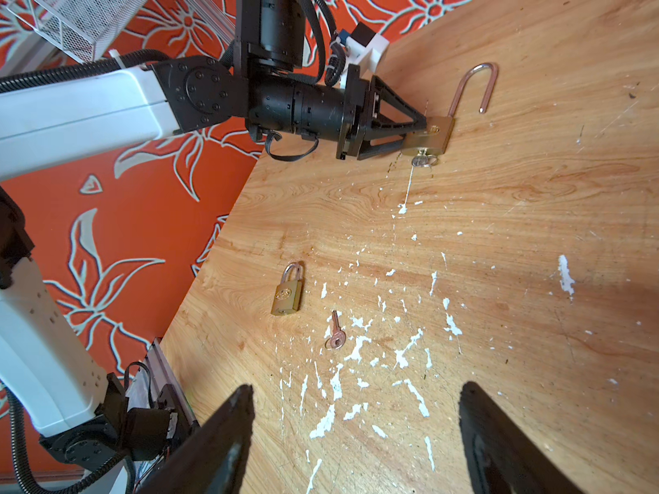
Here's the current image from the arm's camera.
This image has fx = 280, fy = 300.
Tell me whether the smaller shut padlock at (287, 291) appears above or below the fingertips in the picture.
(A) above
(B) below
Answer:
A
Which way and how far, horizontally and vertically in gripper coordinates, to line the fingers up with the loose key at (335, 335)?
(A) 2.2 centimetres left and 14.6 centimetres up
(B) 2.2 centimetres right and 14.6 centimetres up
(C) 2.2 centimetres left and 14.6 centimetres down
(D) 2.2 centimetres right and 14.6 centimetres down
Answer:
C
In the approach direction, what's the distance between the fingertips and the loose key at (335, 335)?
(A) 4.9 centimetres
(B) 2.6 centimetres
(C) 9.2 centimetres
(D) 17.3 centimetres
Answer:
D
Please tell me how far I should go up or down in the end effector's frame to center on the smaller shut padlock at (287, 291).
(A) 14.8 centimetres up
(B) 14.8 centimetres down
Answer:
B
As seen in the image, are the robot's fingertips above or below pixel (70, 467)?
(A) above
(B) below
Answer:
A
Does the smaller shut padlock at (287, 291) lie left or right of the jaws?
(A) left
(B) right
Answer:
A
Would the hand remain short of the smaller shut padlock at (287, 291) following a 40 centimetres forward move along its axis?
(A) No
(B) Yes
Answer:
A
